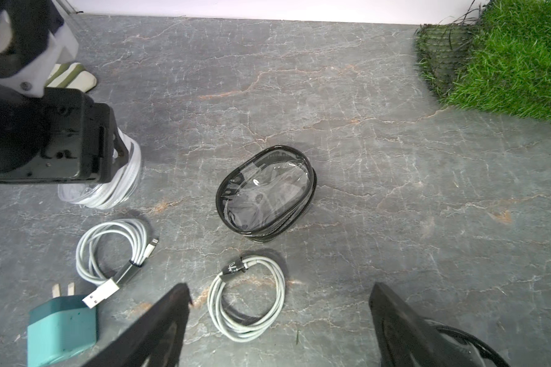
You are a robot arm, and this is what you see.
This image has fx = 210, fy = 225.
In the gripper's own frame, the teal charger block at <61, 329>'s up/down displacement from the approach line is 9.9 cm down.
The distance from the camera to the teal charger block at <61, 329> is 17.8 cm.
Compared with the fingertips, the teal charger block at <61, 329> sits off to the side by 18.8 cm left.
